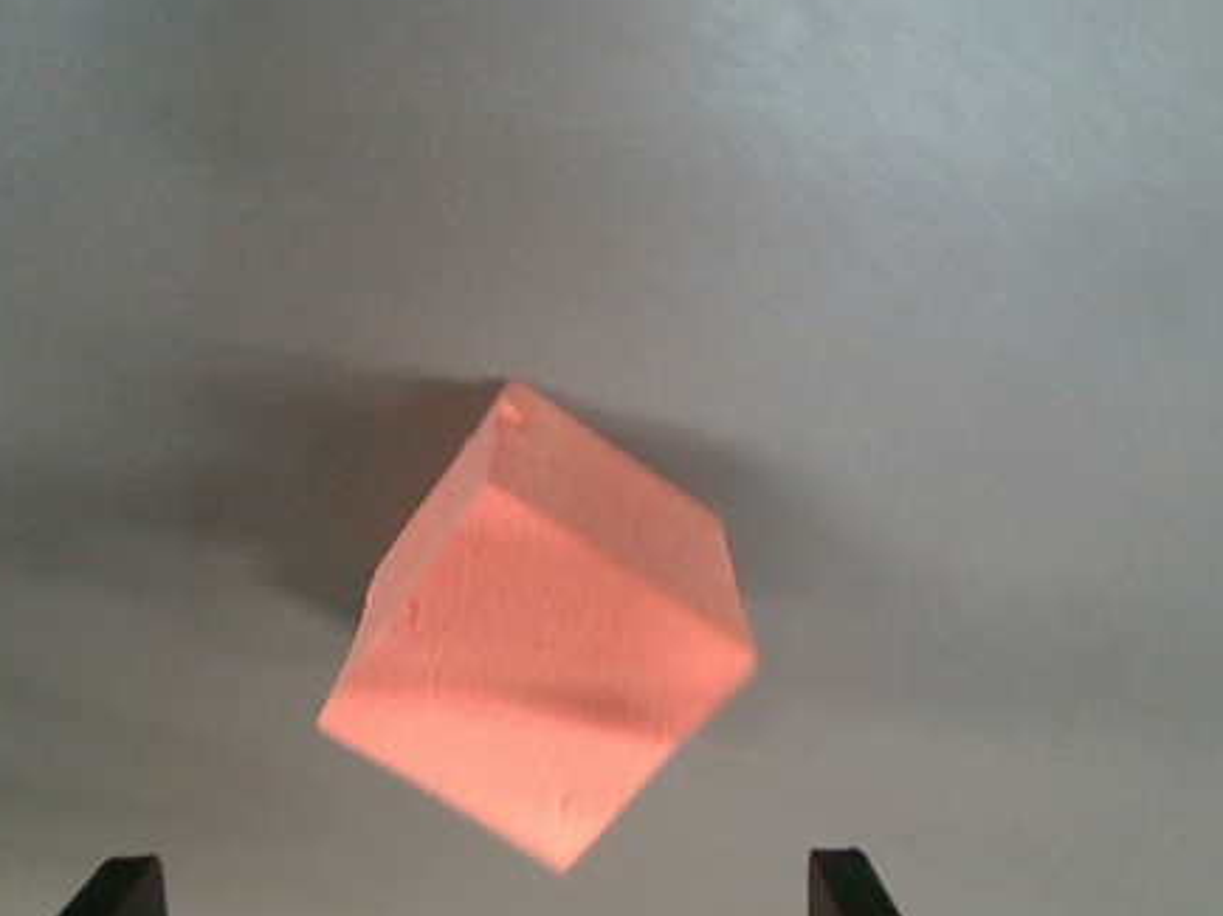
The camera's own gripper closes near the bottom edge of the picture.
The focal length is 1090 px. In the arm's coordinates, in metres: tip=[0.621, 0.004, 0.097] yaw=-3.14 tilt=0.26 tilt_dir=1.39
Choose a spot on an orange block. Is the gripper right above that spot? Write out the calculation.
Orange block: at (550, 635)
Going straight down, the gripper lands at: (508, 745)
Offset right in the image ~ 0.008 m
Offset up in the image ~ 0.021 m
Image right, in the arm's axes = (cos(yaw), sin(yaw)) = (cos(-3.14), sin(-3.14)) = (-1.000, -0.002)
Image up, in the arm's axes = (-sin(yaw), cos(yaw)) = (0.002, -1.000)
Move = offset right * image right + offset up * image up = 0.008 * (-1.000, -0.002) + 0.021 * (0.002, -1.000) = (-0.008, -0.021) m
Target = tip + move = (0.621, 0.004) + (-0.008, -0.021) = (0.613, -0.017) m
Distance to move = sqrt((-0.008)**2 + (-0.021)**2) = 0.022 m
Lined up (within 0.02 m)? 0.022 >= 0.02, so no
